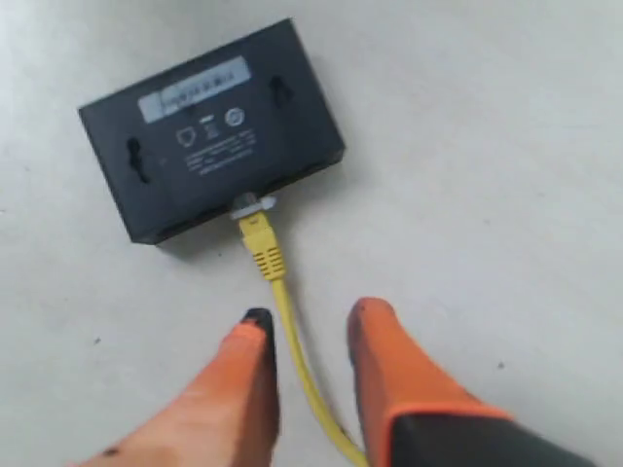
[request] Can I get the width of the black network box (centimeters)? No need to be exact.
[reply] 5 centimeters
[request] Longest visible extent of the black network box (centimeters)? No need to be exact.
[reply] 8 centimeters
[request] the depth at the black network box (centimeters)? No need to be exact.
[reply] 17 centimeters
